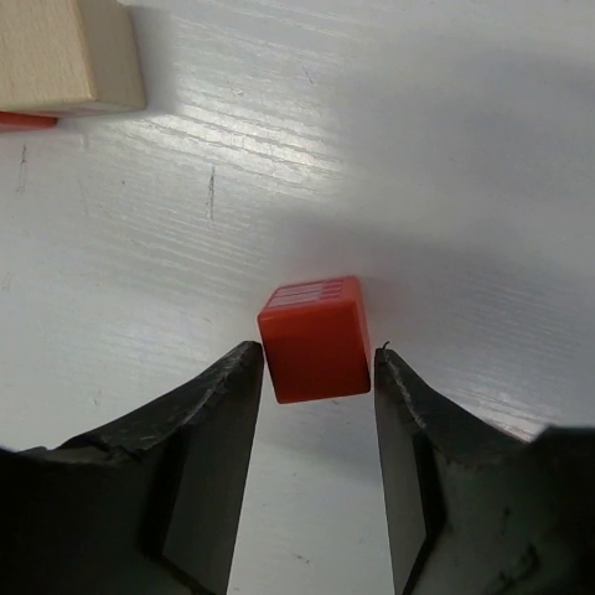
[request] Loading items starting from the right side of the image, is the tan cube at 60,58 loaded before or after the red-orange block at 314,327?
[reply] after
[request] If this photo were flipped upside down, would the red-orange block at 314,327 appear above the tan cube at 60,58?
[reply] yes
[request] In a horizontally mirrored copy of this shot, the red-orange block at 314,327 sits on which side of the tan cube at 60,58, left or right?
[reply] left
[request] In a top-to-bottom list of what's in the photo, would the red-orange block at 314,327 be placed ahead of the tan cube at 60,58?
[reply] no
